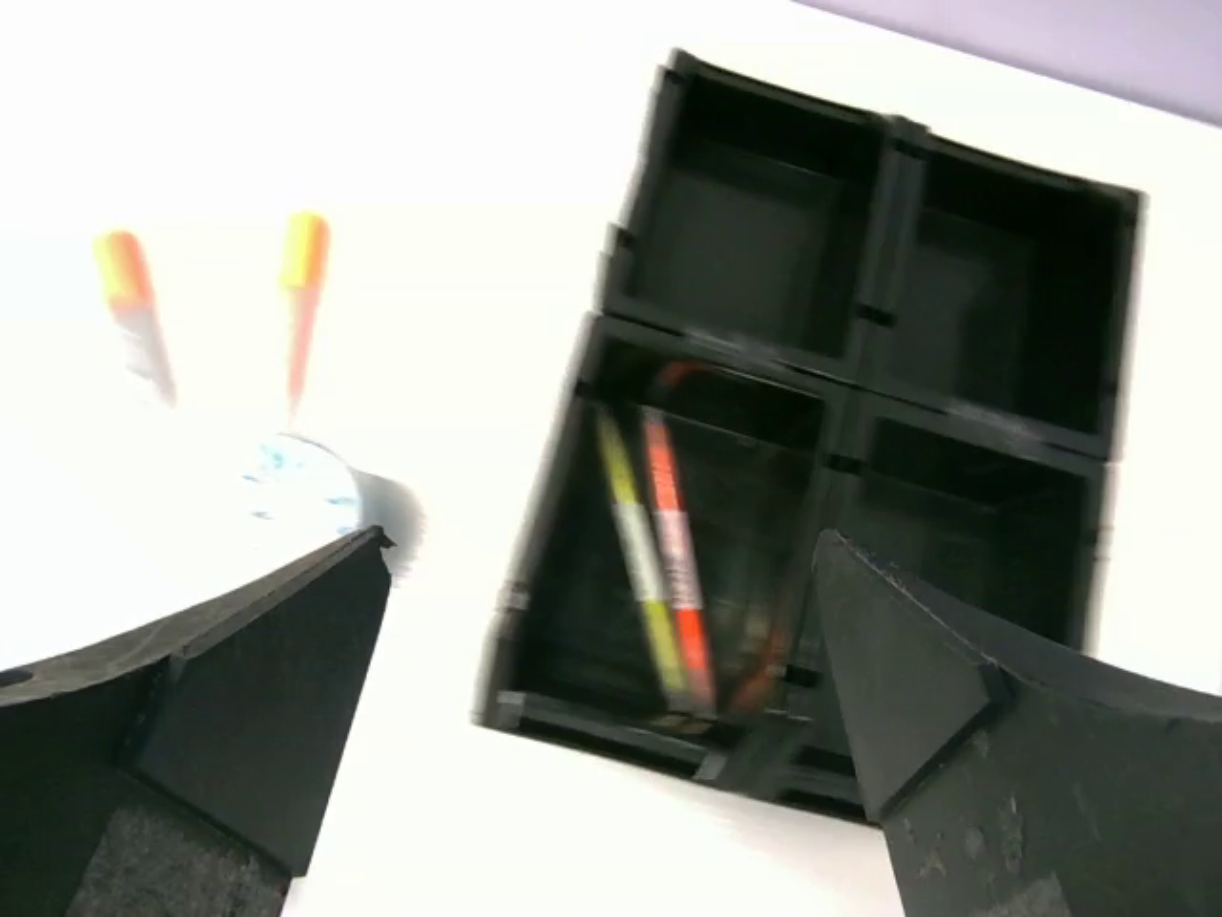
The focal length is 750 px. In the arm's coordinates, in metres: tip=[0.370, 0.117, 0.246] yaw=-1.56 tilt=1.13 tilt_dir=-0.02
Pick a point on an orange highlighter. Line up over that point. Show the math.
Orange highlighter: pixel (669, 505)
Going straight down, the gripper lands at: (590, 612)
Error right in the picture ≈ 0.039 m
Error up in the picture ≈ 0.053 m
Picture right, in the arm's axes = (cos(yaw), sin(yaw)) = (cos(-1.56), sin(-1.56)) = (0.011, -1.000)
Picture up, in the arm's axes = (-sin(yaw), cos(yaw)) = (1.000, 0.011)
Move = error right · picture right + error up · picture up = 0.039 · (0.011, -1.000) + 0.053 · (1.000, 0.011) = (0.053, -0.038) m
Goal = tip + move = (0.370, 0.117) + (0.053, -0.038) = (0.423, 0.079) m
Distance to move = √(0.053² + (-0.038)²) = 0.065 m
Lined up before the move (within 0.02 m)? 0.065 ≥ 0.02, so no
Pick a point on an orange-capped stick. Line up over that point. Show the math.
Orange-capped stick: pixel (121, 258)
Going straight down, the gripper lands at: (590, 612)
Error right in the picture ≈ -0.241 m
Error up in the picture ≈ 0.172 m
Picture right, in the arm's axes = (cos(yaw), sin(yaw)) = (cos(-1.56), sin(-1.56)) = (0.011, -1.000)
Picture up, in the arm's axes = (-sin(yaw), cos(yaw)) = (1.000, 0.011)
Move = error right · picture right + error up · picture up = -0.241 · (0.011, -1.000) + 0.172 · (1.000, 0.011) = (0.169, 0.243) m
Goal = tip + move = (0.370, 0.117) + (0.169, 0.243) = (0.539, 0.360) m
Distance to move = √(0.169² + 0.243²) = 0.296 m
Lined up before the move (within 0.02 m)? 0.296 ≥ 0.02, so no
